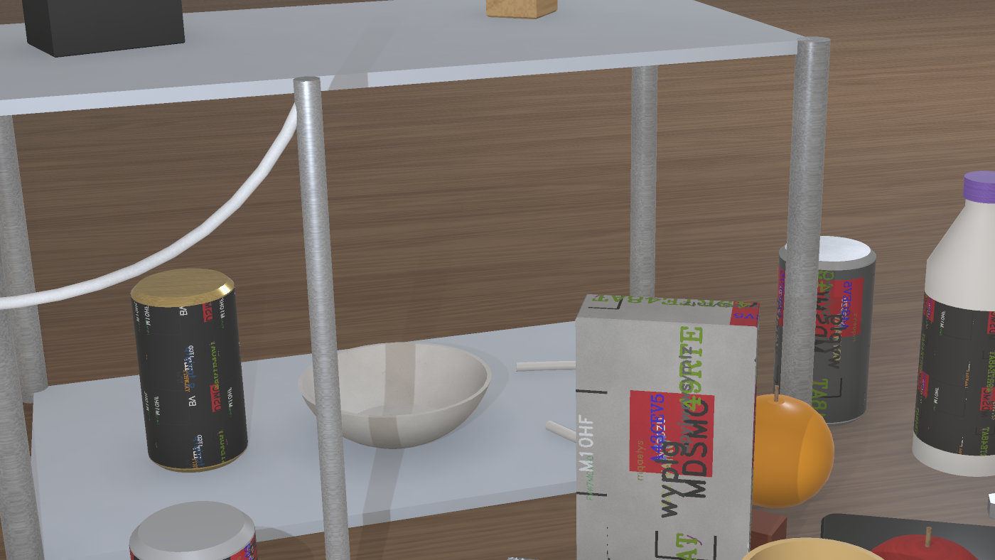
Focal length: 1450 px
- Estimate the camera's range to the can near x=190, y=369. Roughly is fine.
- 3 ft
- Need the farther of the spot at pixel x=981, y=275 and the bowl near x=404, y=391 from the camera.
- the bowl near x=404, y=391
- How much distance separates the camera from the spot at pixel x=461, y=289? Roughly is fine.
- 4 ft
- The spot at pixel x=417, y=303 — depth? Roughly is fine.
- 4 ft
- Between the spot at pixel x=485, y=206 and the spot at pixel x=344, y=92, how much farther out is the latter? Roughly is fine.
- 2 ft
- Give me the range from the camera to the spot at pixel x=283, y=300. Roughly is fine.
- 4 ft
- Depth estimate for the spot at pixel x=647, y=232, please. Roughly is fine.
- 4 ft
